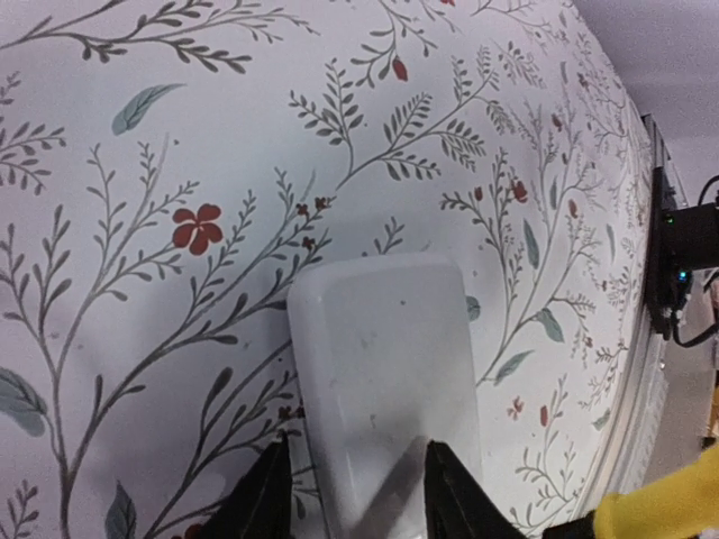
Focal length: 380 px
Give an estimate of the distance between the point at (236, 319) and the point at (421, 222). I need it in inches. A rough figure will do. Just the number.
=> 3
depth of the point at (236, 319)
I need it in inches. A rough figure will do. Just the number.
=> 4
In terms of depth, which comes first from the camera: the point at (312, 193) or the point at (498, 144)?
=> point at (312, 193)
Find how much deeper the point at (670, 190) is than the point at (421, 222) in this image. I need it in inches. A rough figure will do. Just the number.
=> 8
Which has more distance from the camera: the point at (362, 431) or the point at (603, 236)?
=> point at (603, 236)
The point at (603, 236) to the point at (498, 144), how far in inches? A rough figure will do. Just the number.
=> 5
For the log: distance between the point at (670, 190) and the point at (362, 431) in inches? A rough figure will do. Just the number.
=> 18
